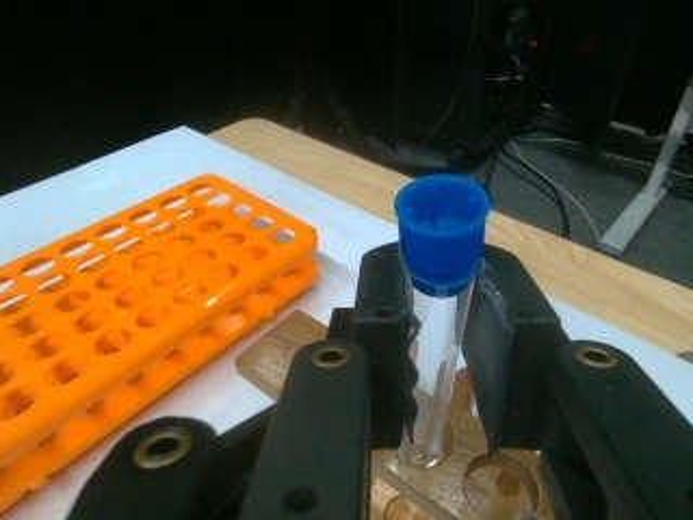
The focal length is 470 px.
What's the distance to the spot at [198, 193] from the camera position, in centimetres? Its depth is about 36.4 cm.
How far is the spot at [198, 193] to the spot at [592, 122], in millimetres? Somewhere around 1506 mm.
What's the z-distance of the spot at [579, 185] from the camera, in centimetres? 159.8 cm, roughly.
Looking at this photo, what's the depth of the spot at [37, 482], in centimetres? It's about 22.5 cm away.
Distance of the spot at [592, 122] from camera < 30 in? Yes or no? No
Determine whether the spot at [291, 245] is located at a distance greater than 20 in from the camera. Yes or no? No
